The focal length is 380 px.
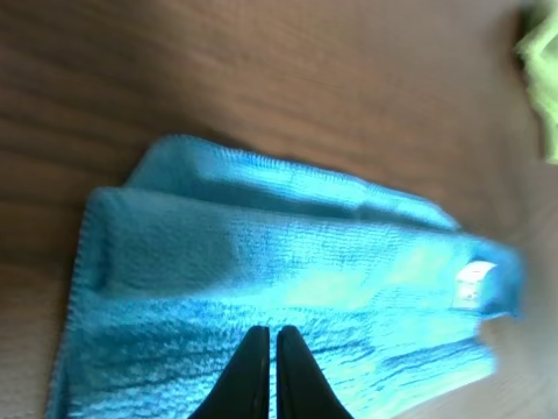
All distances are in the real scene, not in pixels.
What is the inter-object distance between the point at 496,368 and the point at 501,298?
0.087m

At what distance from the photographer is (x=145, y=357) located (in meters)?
0.125

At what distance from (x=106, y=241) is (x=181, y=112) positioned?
0.213 feet

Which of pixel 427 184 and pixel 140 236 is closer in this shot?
pixel 140 236

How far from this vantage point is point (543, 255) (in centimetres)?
46.0

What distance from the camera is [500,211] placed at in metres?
0.374

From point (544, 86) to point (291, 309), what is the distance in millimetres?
431

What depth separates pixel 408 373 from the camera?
0.220m

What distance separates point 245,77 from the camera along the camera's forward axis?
0.174 m

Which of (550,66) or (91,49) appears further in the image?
(550,66)

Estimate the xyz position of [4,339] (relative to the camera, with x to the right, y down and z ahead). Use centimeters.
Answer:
(-8.3, 3.9, 11.1)

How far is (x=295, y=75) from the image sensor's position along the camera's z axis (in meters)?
0.195

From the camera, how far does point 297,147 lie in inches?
7.63

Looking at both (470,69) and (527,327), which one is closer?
(470,69)

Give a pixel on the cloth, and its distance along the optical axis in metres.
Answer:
(291, 290), 0.153 metres

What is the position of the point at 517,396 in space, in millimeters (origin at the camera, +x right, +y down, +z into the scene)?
(246, 193, 391)

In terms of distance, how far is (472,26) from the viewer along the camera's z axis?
0.343m

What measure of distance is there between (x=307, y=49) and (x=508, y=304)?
0.916 ft
